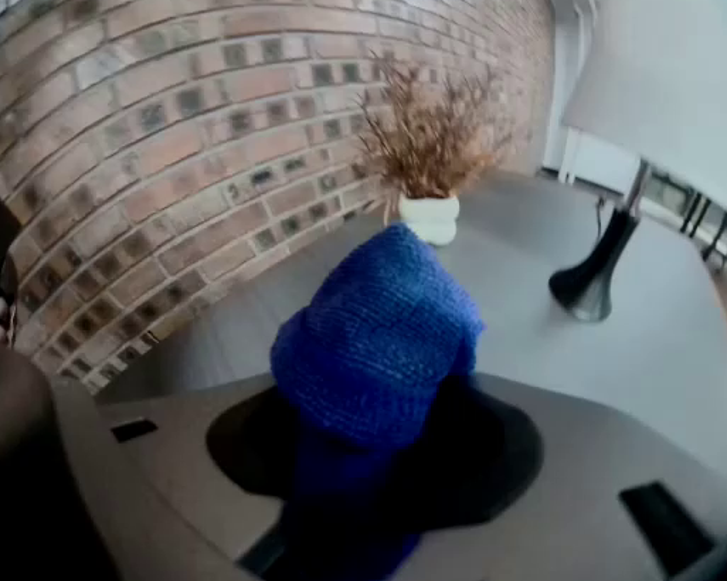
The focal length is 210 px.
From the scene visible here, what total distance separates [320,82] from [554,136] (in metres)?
3.306

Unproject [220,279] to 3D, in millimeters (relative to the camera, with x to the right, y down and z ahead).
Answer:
(-314, -16, 422)

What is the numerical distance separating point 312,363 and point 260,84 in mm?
465

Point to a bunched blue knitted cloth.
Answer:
(376,339)

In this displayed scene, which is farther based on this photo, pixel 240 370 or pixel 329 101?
pixel 329 101

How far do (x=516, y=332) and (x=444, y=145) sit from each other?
0.765 ft

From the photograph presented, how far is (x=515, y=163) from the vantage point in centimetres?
130.5

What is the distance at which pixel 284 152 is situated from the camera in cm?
36.4

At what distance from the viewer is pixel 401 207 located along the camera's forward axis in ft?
0.988

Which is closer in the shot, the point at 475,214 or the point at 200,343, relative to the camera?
the point at 200,343

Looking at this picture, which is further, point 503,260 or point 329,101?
point 329,101

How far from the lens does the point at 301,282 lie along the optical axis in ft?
1.061

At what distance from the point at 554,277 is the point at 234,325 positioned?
0.460m

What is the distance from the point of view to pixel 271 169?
368 millimetres

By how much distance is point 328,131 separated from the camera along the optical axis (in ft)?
1.286

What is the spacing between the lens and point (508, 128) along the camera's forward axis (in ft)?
3.139

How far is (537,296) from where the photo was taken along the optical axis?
0.237 m

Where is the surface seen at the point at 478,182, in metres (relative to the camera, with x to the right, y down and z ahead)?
(0.321, -0.294, 0.498)
